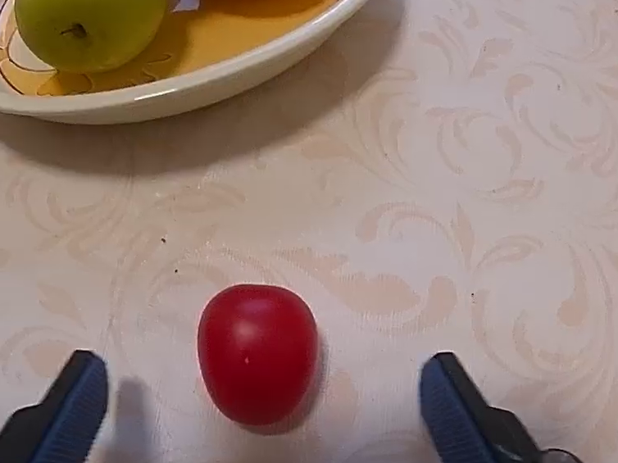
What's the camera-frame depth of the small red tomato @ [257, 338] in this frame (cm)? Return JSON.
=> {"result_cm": 11.4}
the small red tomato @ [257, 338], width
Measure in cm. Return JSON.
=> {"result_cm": 2.8}
